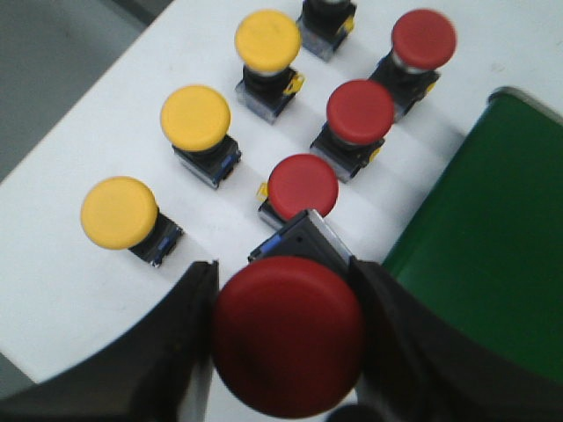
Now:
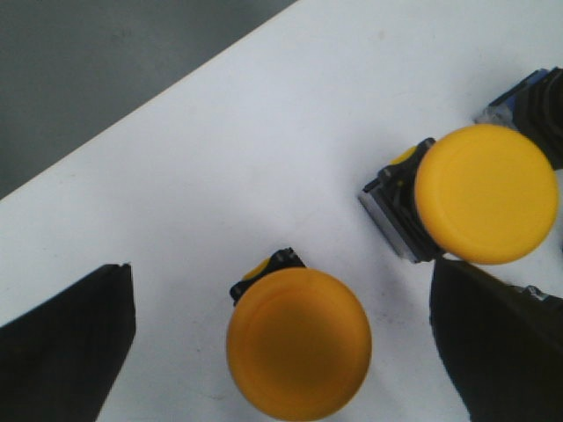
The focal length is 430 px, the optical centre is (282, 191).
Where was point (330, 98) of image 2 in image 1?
[148, 113]
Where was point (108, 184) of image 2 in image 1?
[21, 202]
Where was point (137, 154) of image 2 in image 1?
[36, 179]
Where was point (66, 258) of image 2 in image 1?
[4, 254]
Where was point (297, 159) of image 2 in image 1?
[137, 153]
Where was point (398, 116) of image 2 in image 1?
hidden
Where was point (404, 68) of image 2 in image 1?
[188, 85]
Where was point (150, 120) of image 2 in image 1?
[39, 157]
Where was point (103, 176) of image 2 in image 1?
[17, 198]
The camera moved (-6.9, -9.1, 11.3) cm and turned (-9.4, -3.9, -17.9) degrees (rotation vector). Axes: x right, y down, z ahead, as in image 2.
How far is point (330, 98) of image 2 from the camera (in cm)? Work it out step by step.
In image 1: (148, 113)
Lens distortion: small
Corrected for the turn = (148, 113) rotated by (9.4, 3.9, 17.9) degrees = (215, 5)
Disparity in x = 215 - 330 = -115 px
Pixels from centre = 215 - 282 = -67 px
Depth = (focal length * move right - pixels from centre * move ahead) / disparity = (430 * (-6.9) - (-67) * 11.3) / (-115) = (-2967 - (-757.1)) / (-115) = -2209.9 / (-115) = 19.2 cm
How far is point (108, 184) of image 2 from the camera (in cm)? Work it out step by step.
In image 1: (21, 202)
Lens distortion: small
Corrected for the turn = (21, 202) rotated by (9.4, 3.9, 17.9) degrees = (73, 57)
Disparity in y = 57 - 184 = -127 px
Pixels from centre = 57 - 191 = -134 px
Depth = (focal length * move down - pixels from centre * move ahead) / disparity = (430 * (-9.1) - (-134) * 11.3) / (-127) = (-3913 - (-1514.2)) / (-127) = -2398.8 / (-127) = 18.9 cm
